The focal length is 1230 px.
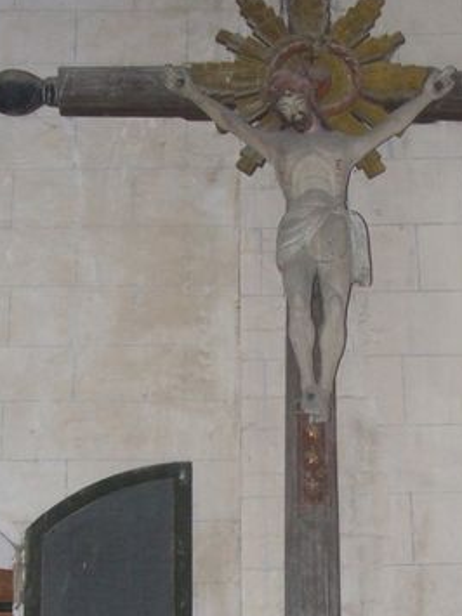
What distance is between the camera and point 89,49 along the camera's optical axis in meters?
5.72

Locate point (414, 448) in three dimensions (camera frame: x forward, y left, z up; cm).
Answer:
(494, -74, -57)

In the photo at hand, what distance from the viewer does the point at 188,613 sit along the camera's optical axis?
479 cm

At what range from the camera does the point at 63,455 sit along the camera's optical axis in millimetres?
5106

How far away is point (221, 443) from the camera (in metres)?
5.11

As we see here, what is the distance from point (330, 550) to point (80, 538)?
46.8 inches

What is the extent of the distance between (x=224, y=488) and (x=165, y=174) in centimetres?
144

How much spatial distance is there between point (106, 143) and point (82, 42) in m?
0.51

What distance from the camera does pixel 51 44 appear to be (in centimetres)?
573

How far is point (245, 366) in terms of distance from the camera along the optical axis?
16.7 ft

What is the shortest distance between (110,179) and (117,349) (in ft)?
2.59

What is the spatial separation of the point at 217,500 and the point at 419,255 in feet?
4.39

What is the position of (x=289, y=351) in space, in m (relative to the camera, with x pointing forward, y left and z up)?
(4.55, -0.22, -0.16)

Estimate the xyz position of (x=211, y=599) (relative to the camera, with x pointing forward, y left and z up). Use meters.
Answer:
(4.88, 0.08, -1.18)

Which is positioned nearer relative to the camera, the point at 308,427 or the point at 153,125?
the point at 308,427

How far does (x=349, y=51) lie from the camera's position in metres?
4.77

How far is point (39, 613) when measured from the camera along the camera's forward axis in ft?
15.7

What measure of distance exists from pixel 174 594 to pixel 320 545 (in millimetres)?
875

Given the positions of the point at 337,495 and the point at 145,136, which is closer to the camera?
the point at 337,495

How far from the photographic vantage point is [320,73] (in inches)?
186

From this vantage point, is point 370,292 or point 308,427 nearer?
point 308,427
